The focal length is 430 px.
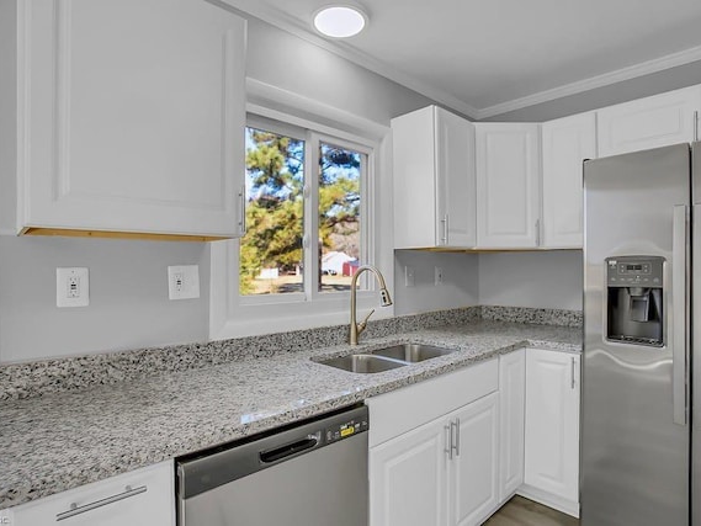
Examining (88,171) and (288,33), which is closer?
(88,171)

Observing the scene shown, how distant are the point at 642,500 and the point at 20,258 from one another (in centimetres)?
242

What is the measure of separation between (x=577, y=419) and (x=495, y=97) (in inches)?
83.2

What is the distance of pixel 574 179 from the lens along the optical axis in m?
2.43

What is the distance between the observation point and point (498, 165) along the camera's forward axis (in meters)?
2.62

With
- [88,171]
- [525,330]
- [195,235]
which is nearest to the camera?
[88,171]

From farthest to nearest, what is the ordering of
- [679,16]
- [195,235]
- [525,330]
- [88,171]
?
[525,330] → [679,16] → [195,235] → [88,171]

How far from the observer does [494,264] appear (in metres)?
3.17

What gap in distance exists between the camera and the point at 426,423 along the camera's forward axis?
1.66m

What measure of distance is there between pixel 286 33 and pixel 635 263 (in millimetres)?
1821

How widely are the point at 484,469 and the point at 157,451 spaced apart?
158 cm

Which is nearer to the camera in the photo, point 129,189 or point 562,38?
point 129,189

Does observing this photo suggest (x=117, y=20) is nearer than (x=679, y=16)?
Yes

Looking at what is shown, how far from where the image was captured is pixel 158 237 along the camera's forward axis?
1.46m

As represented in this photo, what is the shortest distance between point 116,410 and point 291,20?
174 centimetres

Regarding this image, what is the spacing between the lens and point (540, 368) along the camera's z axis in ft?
7.28

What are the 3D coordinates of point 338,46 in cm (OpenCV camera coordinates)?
(-6, -110, 221)

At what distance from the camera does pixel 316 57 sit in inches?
84.5

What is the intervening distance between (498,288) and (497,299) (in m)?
0.08

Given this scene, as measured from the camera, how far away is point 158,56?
1254 mm

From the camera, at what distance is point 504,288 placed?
10.2 ft

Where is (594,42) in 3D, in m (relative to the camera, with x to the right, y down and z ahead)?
(1.26, -1.14, 2.23)

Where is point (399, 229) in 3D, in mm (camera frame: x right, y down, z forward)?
(287, -192, 2511)
